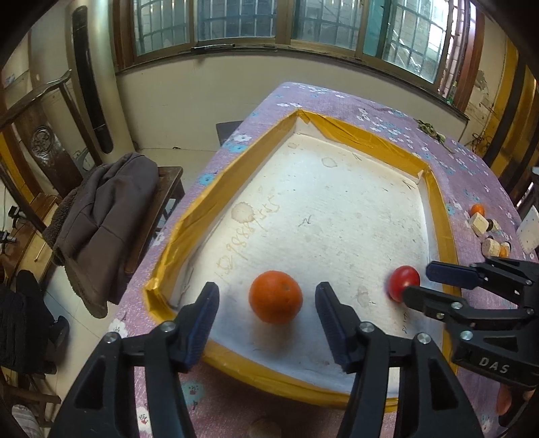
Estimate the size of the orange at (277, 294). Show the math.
Physical size: about 3.3 cm
Edges: (256, 316), (293, 279)
Size in the image = sqrt((293 - 256)^2 + (316 - 279)^2) = 52 px
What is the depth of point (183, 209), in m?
0.20
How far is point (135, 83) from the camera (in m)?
1.07
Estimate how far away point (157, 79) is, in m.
1.06
